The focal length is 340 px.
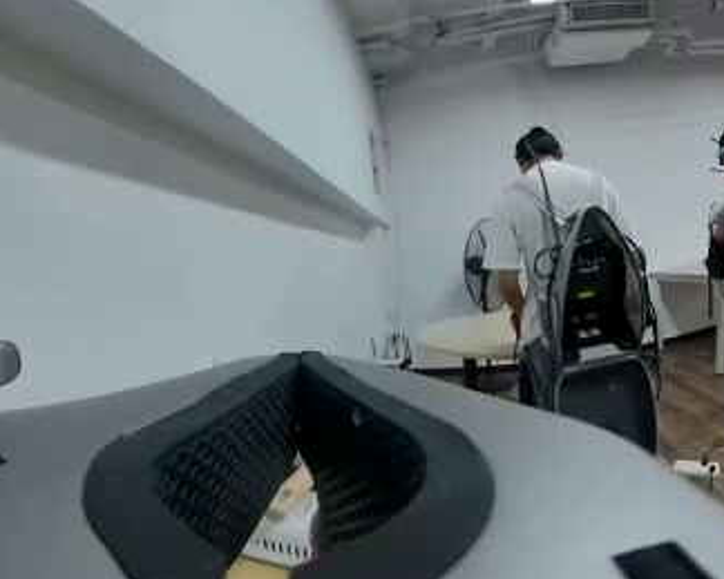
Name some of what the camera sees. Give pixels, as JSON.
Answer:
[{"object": "stove", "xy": [284, 528]}]

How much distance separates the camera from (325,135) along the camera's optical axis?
1.25 meters

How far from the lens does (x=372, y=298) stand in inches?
110.93

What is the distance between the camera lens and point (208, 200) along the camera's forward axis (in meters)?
0.76

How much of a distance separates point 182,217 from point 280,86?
490 mm

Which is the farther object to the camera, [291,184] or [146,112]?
[291,184]

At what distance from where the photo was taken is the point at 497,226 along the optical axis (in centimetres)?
116.1

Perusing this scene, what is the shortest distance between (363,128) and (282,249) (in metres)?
1.44

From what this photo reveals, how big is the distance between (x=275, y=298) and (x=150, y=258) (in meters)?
0.60

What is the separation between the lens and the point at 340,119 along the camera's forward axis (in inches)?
61.78

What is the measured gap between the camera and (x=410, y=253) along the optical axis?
11.017 ft

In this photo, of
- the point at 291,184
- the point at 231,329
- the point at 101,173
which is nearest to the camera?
the point at 101,173

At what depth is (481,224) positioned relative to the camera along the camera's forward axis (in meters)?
2.89

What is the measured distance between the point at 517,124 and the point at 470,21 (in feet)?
3.62

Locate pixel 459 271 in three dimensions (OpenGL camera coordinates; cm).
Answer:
(92.6, 15.0, -328.7)

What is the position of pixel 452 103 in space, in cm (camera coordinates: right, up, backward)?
(100.0, 182.8, -311.6)

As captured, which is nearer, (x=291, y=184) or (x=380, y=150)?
(x=291, y=184)

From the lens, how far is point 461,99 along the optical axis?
3090 millimetres
